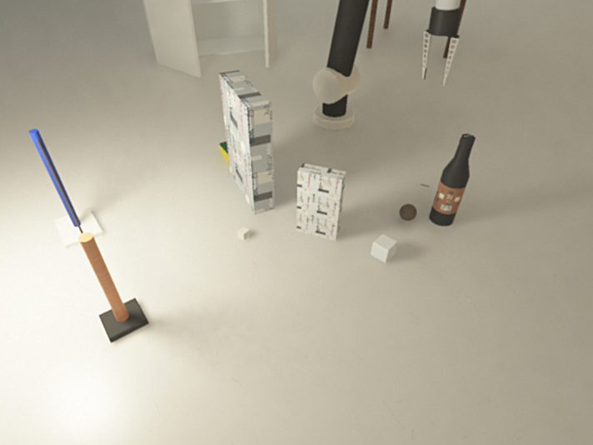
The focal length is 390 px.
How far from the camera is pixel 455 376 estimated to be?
69.4cm

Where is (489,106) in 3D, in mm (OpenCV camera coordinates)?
(732, -442, 1524)

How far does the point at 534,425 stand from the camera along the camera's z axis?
2.078 ft

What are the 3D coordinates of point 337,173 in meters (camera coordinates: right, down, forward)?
(0.088, -0.105, 0.852)

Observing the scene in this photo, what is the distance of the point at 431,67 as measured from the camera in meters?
1.837

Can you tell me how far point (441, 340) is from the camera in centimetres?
74.7

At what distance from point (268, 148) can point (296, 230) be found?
20.9 centimetres

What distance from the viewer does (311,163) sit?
1206 mm

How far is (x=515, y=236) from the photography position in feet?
3.183

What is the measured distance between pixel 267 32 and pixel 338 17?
2.107ft

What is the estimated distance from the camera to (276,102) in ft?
5.048

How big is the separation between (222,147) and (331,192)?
48.2 centimetres

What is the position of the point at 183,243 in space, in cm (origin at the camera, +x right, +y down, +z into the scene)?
(-26.9, 5.0, 93.4)

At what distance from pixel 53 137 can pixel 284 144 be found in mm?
782

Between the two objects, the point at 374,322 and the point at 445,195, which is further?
the point at 445,195

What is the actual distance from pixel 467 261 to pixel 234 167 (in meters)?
0.640

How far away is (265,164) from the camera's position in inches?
36.88

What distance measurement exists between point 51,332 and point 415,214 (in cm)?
83.3

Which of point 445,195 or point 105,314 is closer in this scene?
point 105,314

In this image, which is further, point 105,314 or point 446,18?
point 446,18

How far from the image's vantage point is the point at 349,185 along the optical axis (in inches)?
44.19
